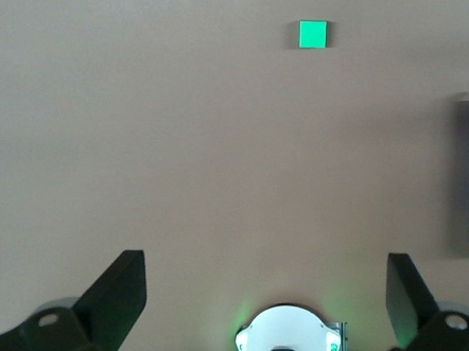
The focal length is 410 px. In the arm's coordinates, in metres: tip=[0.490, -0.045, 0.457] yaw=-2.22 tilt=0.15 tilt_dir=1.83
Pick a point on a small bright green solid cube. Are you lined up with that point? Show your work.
Small bright green solid cube: at (312, 29)
Spot straight below the gripper: (313, 102)
Gap right in the image ≈ 0.002 m
Gap up in the image ≈ 0.105 m
Image right, in the arm's axes = (cos(yaw), sin(yaw)) = (cos(-2.22), sin(-2.22)) = (-0.605, -0.797)
Image up, in the arm's axes = (-sin(yaw), cos(yaw)) = (0.797, -0.605)
Move = gap right · image right + gap up · image up = 0.002 · (-0.605, -0.797) + 0.105 · (0.797, -0.605) = (0.082, -0.065) m
Target = tip + move = (0.490, -0.045) + (0.082, -0.065) = (0.572, -0.110) m
Length of the move = √(0.082² + (-0.065)²) = 0.105 m
Lined up (within 0.02 m)? 0.105 ≥ 0.02, so no
